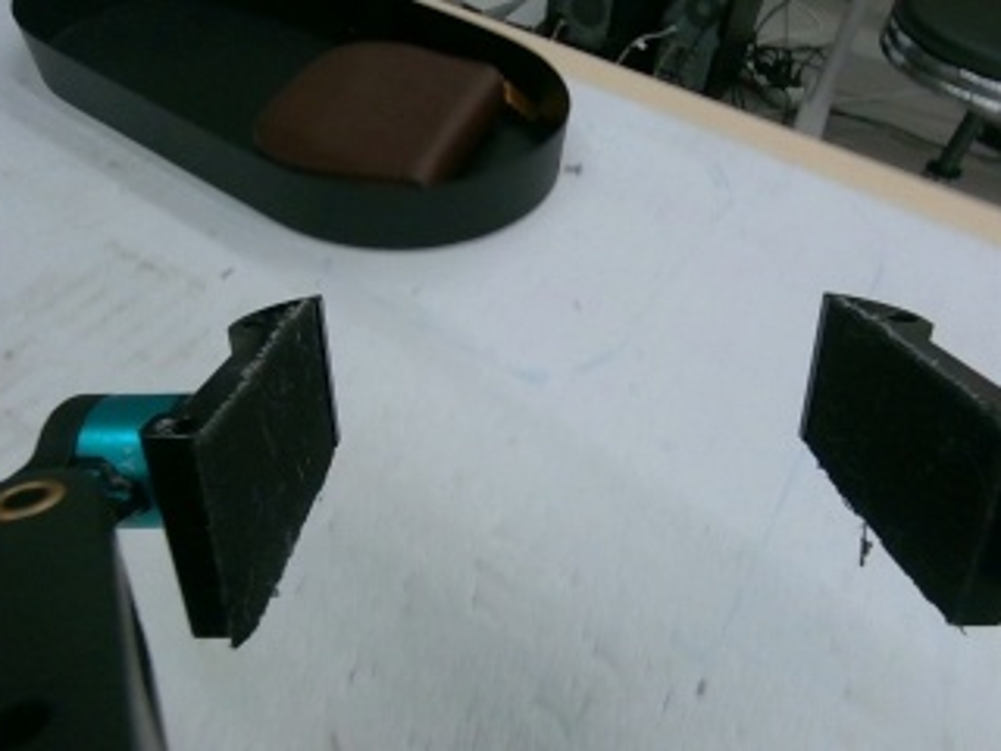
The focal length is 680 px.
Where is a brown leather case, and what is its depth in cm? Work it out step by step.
Pixel: (386, 114)
Opposite edges: (277, 93), (490, 129)
Size in pixels = √((490 - 277)² + (129 - 93)²) = 216 px
Actual size ≈ 9.2 cm
Depth = focal length · actual size / size in pixels = 680 · 9.2 / 216 = 29.0 cm
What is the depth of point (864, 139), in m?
1.63
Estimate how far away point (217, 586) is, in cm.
7.6
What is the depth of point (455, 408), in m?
0.22
